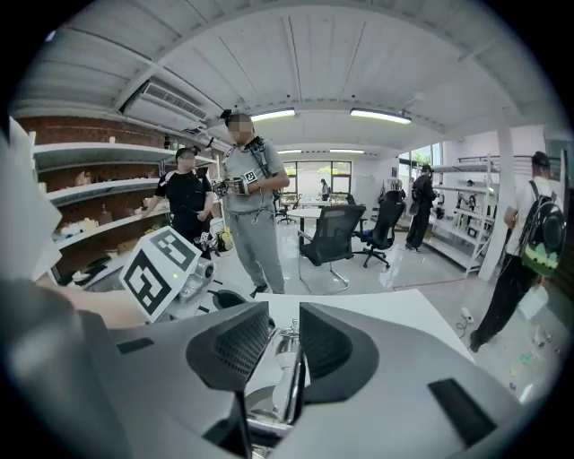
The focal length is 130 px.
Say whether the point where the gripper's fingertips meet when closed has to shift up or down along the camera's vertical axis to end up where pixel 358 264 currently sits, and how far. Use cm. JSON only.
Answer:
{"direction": "down", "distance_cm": 44.9}

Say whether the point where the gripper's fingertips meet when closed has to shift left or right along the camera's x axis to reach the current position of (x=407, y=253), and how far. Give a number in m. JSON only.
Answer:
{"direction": "right", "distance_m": 2.447}

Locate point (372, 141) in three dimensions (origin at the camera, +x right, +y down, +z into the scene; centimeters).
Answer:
(262.3, -275.2, 317.6)

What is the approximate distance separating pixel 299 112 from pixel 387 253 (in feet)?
10.293

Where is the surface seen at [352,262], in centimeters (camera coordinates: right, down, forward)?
(113.2, 48.1, 209.3)

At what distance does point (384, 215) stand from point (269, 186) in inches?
62.43

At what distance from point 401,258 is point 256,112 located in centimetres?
388.5

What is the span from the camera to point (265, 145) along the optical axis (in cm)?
87.4

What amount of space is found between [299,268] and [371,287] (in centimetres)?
107.4

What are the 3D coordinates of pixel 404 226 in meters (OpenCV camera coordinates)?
(3.731, -0.216, 3.406)

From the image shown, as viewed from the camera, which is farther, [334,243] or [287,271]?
[287,271]

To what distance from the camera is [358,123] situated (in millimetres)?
2399

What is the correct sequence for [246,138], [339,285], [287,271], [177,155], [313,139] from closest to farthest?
[246,138]
[177,155]
[339,285]
[287,271]
[313,139]

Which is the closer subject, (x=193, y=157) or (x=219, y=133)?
(x=193, y=157)

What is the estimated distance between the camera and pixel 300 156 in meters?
4.649

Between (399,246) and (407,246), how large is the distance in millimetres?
180

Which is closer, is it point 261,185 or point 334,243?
point 261,185

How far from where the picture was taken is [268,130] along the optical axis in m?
3.007

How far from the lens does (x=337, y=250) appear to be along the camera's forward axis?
1378mm

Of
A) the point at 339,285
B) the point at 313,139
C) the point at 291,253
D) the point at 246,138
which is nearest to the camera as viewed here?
the point at 246,138

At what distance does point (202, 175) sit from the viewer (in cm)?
131.1

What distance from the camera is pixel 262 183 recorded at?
2.957 feet

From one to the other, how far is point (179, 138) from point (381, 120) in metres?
4.270

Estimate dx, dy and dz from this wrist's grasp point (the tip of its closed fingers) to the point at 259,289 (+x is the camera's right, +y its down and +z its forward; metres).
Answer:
(-0.278, 0.584, 1.364)

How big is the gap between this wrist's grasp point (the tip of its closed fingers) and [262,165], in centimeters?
97.3

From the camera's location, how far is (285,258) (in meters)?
2.408

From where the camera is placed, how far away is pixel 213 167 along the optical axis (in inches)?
100.17
